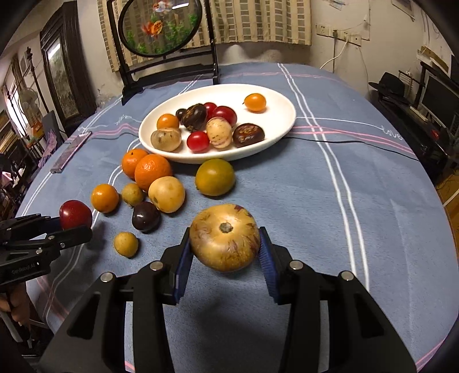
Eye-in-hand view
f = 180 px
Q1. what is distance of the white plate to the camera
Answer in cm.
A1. Roughly 25.9 centimeters

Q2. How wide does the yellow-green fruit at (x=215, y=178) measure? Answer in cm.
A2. Roughly 4.0 centimeters

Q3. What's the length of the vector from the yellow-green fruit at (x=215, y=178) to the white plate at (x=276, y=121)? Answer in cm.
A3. Roughly 15.9 centimeters

